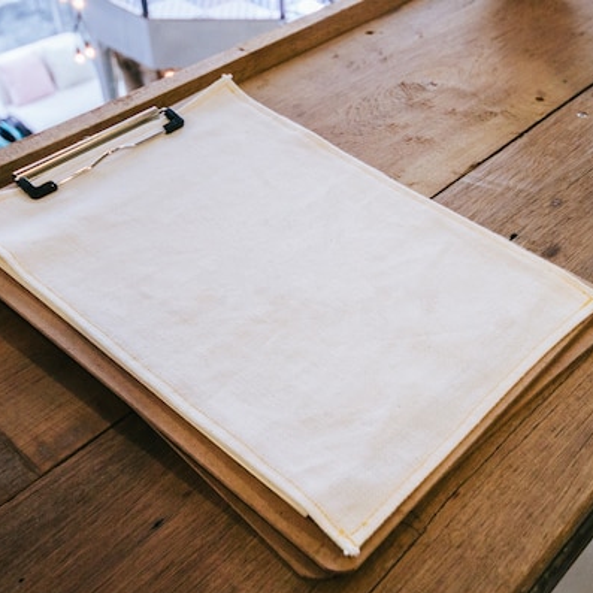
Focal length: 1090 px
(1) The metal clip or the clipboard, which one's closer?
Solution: The clipboard
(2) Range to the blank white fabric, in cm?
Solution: 60.2 centimetres
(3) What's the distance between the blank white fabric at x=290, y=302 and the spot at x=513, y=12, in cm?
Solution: 46.0 centimetres
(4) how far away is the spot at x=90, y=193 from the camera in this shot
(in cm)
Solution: 67.0 centimetres
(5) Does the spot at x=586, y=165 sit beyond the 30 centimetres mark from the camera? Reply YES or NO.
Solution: YES
